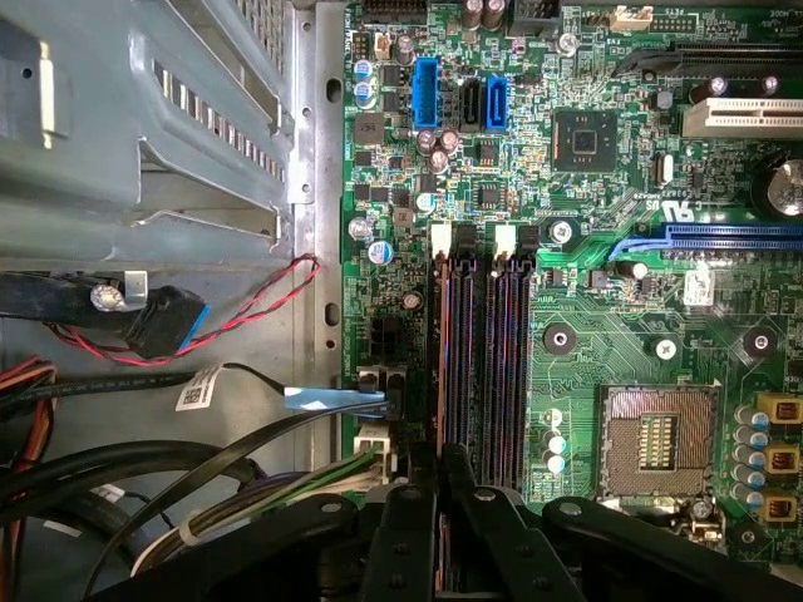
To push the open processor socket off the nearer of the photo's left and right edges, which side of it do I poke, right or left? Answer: left
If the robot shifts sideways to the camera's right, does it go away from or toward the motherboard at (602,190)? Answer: toward
